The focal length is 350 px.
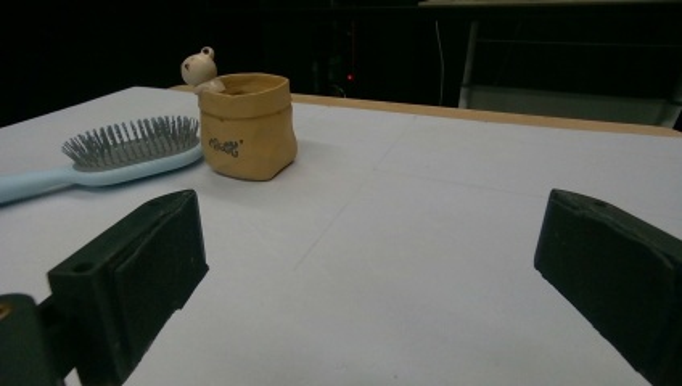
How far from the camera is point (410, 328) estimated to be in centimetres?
17.1

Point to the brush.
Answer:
(121, 153)

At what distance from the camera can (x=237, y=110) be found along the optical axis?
0.885 feet

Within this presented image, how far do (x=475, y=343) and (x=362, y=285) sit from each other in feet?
0.209

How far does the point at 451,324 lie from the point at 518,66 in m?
1.683

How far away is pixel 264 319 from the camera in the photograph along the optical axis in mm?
180

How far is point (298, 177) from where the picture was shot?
0.308 meters

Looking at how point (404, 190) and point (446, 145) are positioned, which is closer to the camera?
point (404, 190)

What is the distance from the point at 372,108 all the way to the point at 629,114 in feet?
4.745

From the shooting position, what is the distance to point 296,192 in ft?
0.941

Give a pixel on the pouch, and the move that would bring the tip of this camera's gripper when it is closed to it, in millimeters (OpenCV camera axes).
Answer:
(245, 129), offset (-84, -57, 166)

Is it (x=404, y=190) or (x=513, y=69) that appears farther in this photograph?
(x=513, y=69)

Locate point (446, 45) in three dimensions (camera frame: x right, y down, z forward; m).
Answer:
(0.477, -0.661, 1.567)

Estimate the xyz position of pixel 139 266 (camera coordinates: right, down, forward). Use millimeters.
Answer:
(-37, 14, 65)

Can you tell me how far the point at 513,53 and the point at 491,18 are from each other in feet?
2.228

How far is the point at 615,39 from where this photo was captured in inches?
54.11

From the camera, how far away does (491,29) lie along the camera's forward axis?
1.506 metres

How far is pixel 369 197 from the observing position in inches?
10.83
